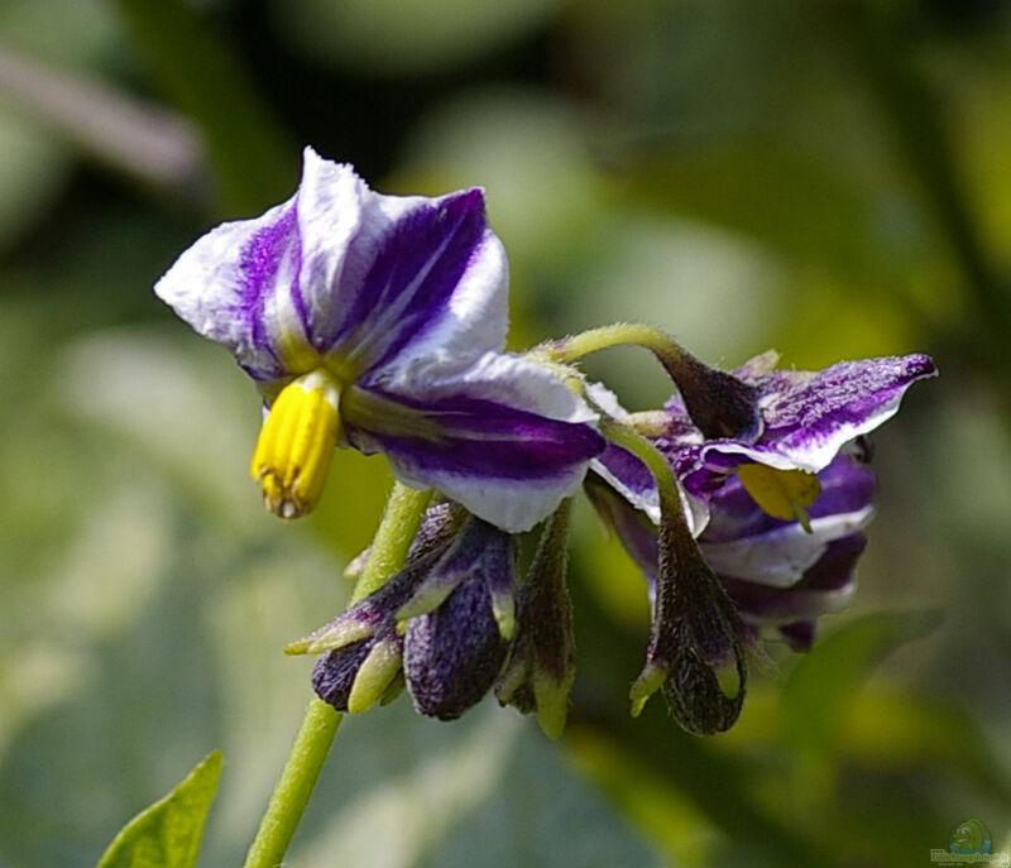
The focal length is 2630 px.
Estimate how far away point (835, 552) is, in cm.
15.1
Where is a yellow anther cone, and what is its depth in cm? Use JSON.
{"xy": [297, 445], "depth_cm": 12.9}
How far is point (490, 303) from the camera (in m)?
0.127
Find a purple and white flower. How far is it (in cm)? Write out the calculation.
Location: (383, 349)
Opposite edges: (216, 228), (576, 485)
Size in pixels = √((576 - 216)² + (485 - 228)²) = 442 px
Physical size ≈ 2.2 cm
Depth = focal length × physical size / size in pixels = 2630 × 2.2 / 442 = 13.1 cm
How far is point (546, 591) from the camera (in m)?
0.138
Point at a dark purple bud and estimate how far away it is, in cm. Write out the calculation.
Location: (544, 634)
Opposite edges: (541, 728), (564, 500)
Size in pixels = √((564 - 541)² + (728 - 500)²) = 229 px
Physical size ≈ 1.2 cm
Depth = focal length × physical size / size in pixels = 2630 × 1.2 / 229 = 13.8 cm
